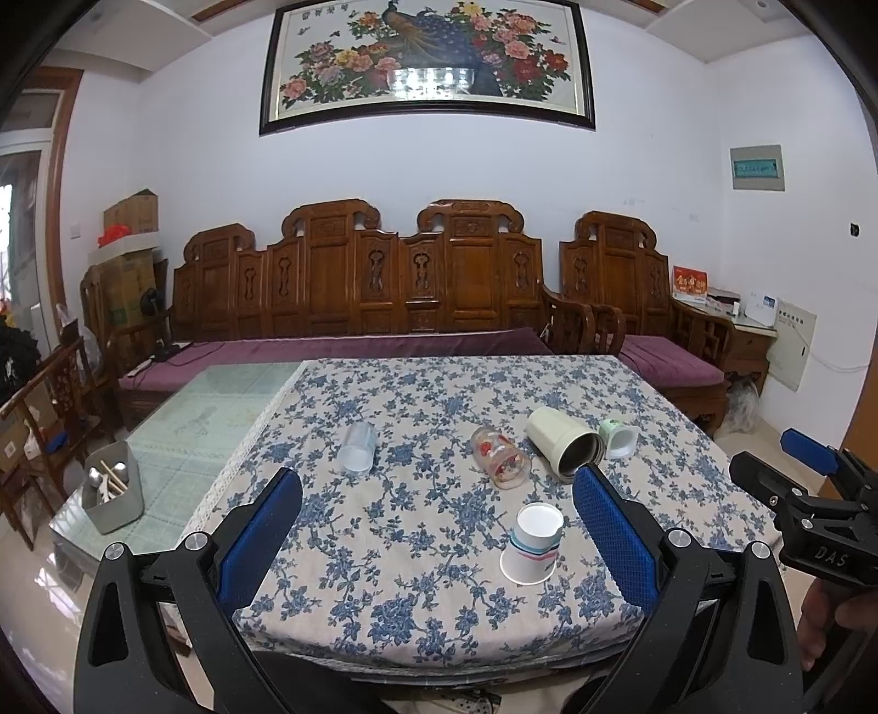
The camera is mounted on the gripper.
(1) With x set to the frosted plastic cup at [357, 447]'s center column, would img[:, :x] contain the striped paper cup at [532, 544]'s center?
Solution: no
(2) Suppose the arm on whichever side of the frame is closer handles the small white-green cup at [618, 438]. Is that the left-side arm?
Solution: no
(3) If a finger tracing straight across the picture must touch the cream steel-lined tumbler before the frosted plastic cup at [357, 447], does it start from the left or right?
Solution: right
